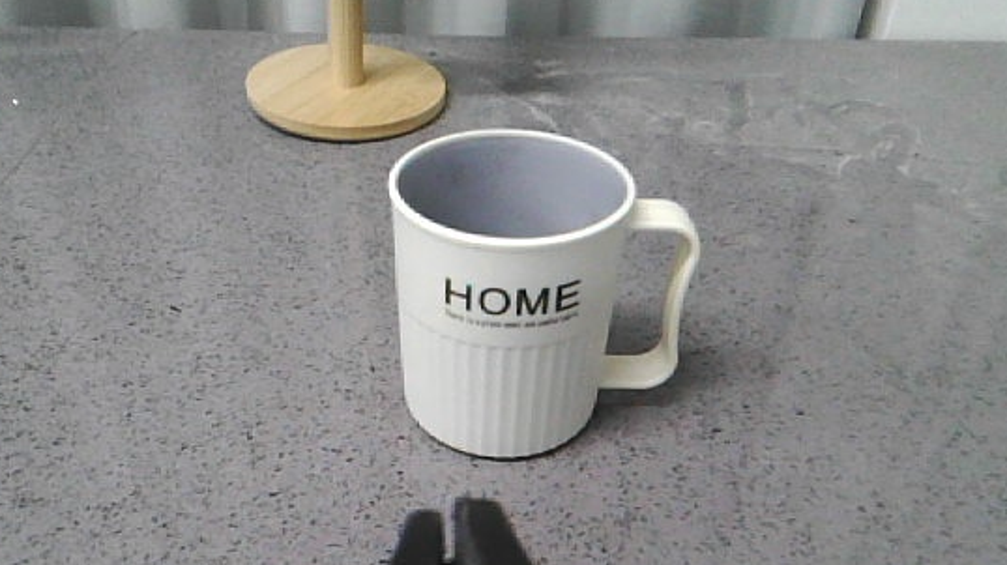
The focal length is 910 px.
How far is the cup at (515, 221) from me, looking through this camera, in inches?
Approximately 13.5in
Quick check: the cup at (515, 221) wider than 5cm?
Yes
